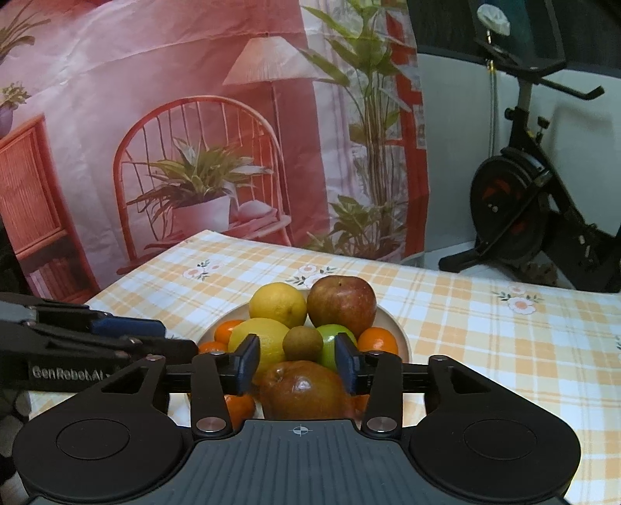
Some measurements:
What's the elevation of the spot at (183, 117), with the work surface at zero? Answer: Its height is 0.271 m.
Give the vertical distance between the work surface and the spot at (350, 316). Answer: It's 0.046 m up.
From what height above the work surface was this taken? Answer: It's 0.201 m up.
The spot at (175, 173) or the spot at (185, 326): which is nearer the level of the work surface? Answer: The spot at (185, 326) is lower.
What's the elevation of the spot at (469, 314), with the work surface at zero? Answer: Its height is 0.000 m.
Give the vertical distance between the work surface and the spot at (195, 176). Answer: It's 0.128 m up.
